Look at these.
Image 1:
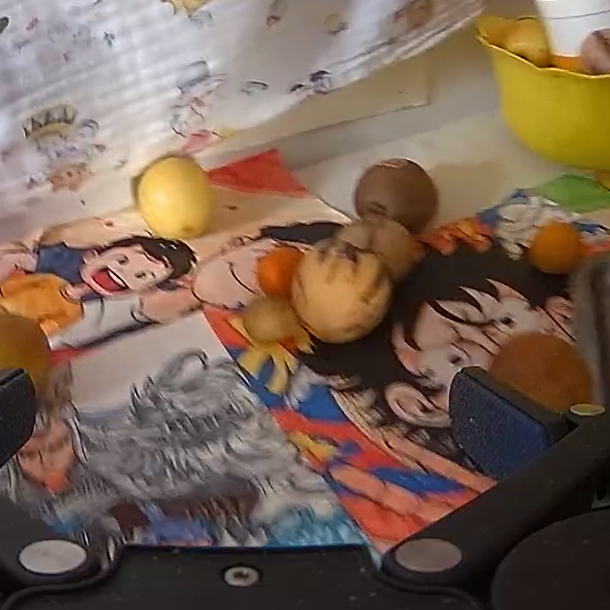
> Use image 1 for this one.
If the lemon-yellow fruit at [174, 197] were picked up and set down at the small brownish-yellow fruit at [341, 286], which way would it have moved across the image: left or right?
right
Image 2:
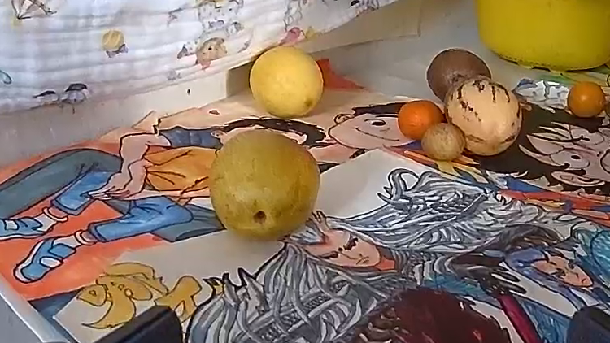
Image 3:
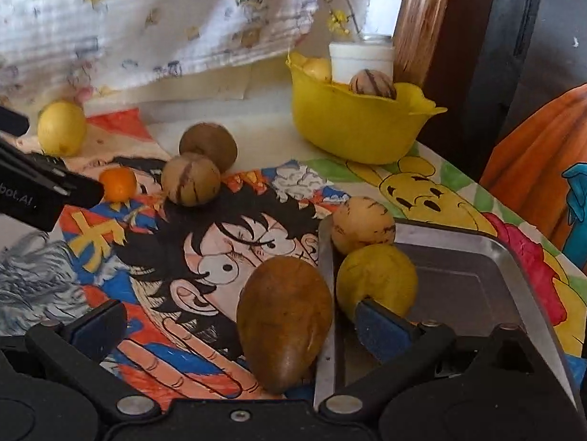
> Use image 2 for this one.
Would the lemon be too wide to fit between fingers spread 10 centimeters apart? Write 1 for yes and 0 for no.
0
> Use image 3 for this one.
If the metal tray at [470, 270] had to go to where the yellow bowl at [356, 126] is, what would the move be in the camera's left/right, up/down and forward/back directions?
left 7.8 centimeters, up 15.0 centimeters, forward 10.6 centimeters
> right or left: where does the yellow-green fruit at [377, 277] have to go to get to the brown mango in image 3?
left
